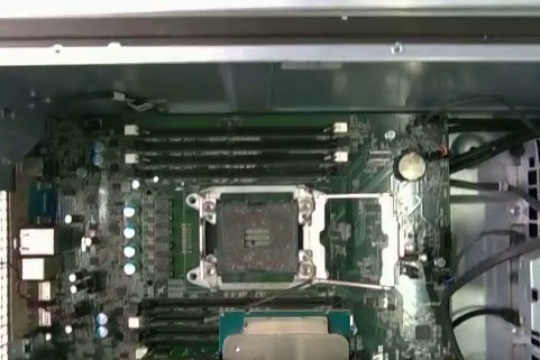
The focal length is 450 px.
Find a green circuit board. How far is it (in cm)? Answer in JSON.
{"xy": [127, 173], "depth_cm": 32.5}
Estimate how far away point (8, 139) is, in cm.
25.1
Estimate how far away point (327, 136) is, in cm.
32.5
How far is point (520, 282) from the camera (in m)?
0.257
